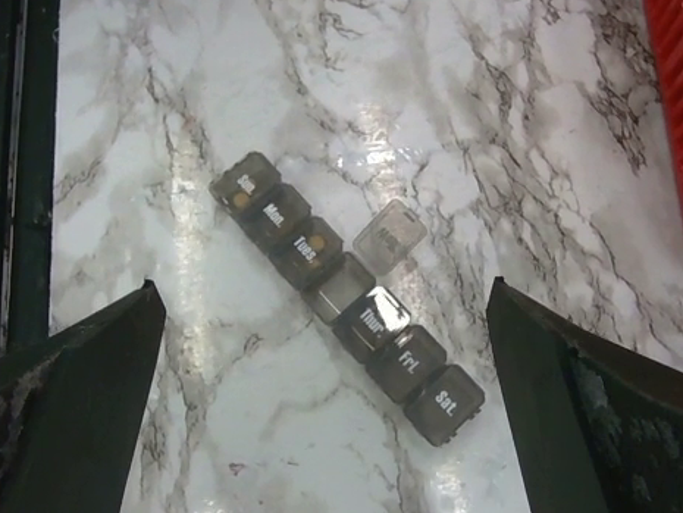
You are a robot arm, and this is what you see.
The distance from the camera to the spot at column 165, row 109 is 0.390 metres.
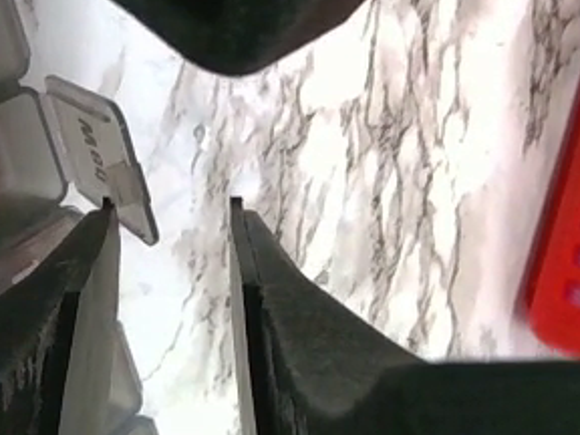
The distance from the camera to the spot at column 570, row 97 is 0.345 metres.
